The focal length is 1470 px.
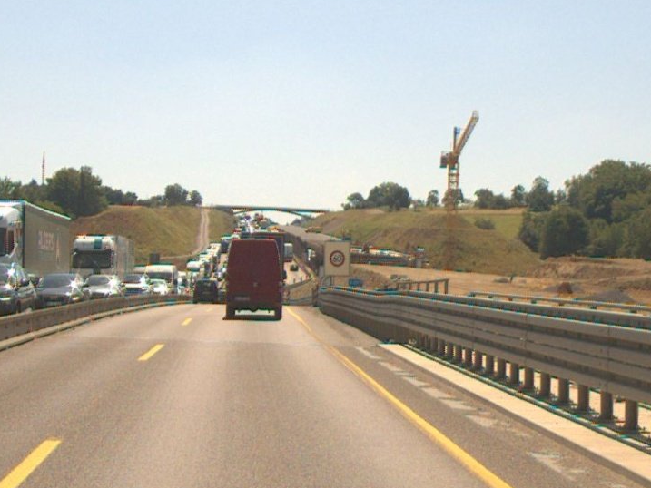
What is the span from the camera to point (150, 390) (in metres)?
19.2

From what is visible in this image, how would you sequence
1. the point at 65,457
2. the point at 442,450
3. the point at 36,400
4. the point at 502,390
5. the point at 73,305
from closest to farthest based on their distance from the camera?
the point at 65,457 < the point at 442,450 < the point at 36,400 < the point at 502,390 < the point at 73,305

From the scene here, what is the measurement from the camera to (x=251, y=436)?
14001mm

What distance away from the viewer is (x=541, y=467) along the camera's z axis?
1209cm

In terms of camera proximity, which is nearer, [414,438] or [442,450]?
[442,450]

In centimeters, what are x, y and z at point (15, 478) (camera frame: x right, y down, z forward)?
(-230, 167, 1081)

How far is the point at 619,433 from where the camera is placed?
1417 centimetres

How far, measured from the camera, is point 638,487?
11.1m

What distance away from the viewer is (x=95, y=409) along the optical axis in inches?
640

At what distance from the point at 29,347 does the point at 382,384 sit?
10718 millimetres

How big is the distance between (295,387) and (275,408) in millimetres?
3377

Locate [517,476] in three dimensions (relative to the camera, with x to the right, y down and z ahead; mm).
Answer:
(1494, 1731, 11458)

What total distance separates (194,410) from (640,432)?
504 centimetres

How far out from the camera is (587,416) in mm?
15669

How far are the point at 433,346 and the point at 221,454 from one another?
1662 centimetres

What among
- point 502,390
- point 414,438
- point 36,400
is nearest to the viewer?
point 414,438

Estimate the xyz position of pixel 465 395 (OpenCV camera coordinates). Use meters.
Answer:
(1.82, 1.88, 19.22)

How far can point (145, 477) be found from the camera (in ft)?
35.9

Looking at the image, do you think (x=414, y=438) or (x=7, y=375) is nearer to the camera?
(x=414, y=438)

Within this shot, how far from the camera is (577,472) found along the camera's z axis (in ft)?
38.5

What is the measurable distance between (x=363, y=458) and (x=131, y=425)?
3295 millimetres

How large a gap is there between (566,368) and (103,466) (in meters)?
6.59

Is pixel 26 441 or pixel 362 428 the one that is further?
pixel 362 428
